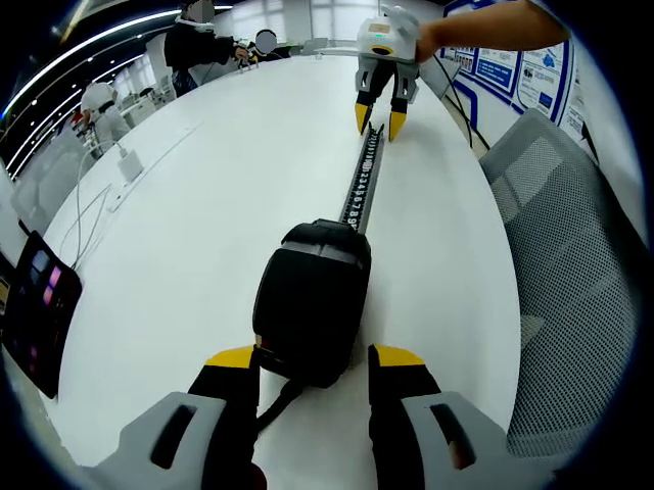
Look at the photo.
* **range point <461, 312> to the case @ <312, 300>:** 143 millimeters
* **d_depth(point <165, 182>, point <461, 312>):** 120 millimeters
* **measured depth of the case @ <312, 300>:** 75 millimeters
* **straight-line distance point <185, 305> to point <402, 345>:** 178 millimeters
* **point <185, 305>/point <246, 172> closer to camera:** point <185, 305>
